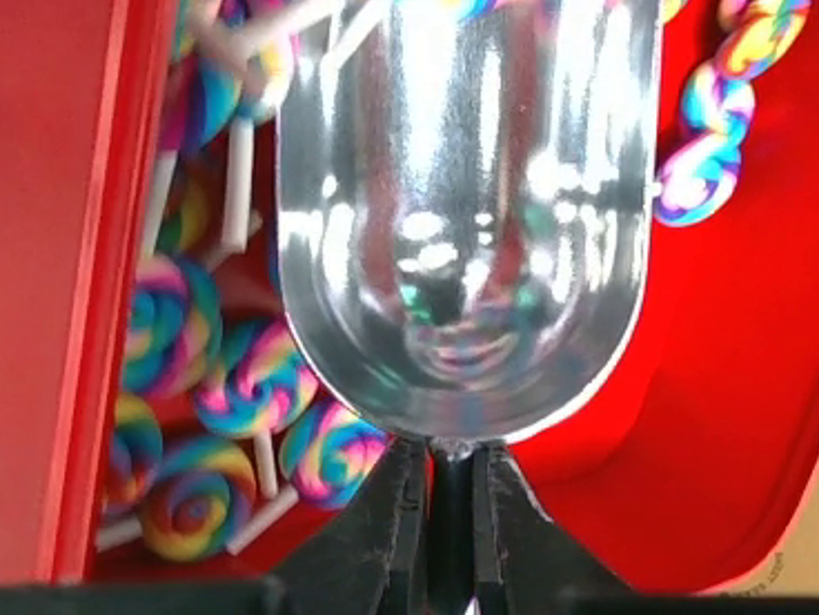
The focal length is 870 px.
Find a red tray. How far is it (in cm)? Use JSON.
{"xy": [679, 473], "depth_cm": 23.6}
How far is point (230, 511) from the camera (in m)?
0.174
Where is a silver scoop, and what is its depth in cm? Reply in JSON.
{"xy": [468, 166], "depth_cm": 13.6}
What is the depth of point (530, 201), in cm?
13.8
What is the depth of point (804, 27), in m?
0.215
